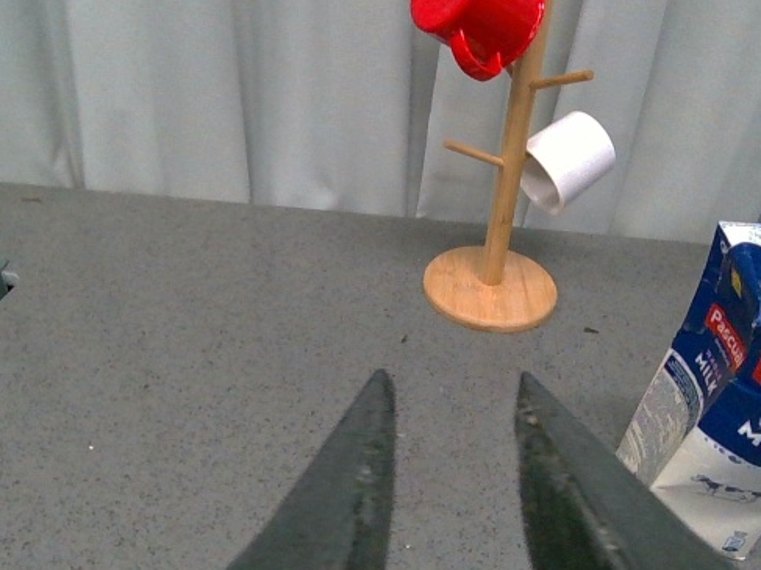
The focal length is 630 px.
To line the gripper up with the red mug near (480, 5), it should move 5.2 centimeters to the right and 1.7 centimeters up.
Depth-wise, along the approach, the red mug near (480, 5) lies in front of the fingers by 36.8 centimeters.
